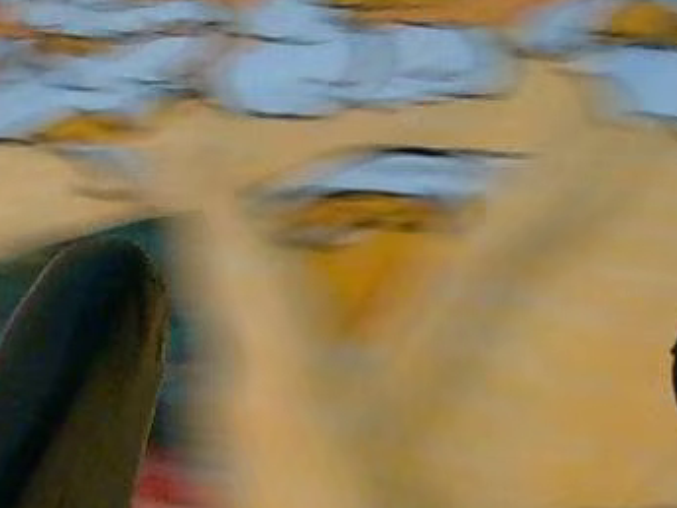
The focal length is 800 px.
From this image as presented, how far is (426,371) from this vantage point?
260mm

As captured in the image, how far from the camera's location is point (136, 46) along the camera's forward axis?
59.5 cm

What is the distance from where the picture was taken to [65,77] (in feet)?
1.79

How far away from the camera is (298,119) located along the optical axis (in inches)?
17.57

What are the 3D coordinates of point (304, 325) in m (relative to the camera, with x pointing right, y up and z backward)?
(-0.011, -0.023, -0.247)

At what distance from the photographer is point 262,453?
0.20 meters

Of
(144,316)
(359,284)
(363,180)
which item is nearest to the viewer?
(144,316)

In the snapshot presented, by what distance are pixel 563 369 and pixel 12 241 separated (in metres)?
0.21

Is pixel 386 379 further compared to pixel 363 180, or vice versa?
pixel 363 180

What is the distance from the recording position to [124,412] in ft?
0.28

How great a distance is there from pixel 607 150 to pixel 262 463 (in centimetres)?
24.0

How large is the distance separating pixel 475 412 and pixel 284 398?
65 millimetres

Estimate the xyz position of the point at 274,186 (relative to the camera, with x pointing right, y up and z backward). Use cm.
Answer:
(-3.0, 3.1, -37.3)

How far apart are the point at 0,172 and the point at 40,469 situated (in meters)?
0.34

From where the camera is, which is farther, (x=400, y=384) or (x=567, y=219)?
(x=567, y=219)

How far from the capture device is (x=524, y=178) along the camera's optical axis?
35.0 centimetres

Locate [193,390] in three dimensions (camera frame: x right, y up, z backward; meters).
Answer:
(-0.041, -0.039, -0.227)

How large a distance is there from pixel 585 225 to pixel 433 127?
0.396 feet

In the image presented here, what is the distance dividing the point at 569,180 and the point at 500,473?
0.527 feet

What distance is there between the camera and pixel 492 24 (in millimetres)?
546

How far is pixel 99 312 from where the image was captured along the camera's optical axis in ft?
0.27

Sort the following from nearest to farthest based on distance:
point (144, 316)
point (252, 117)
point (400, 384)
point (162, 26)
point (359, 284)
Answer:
point (144, 316) < point (400, 384) < point (359, 284) < point (252, 117) < point (162, 26)
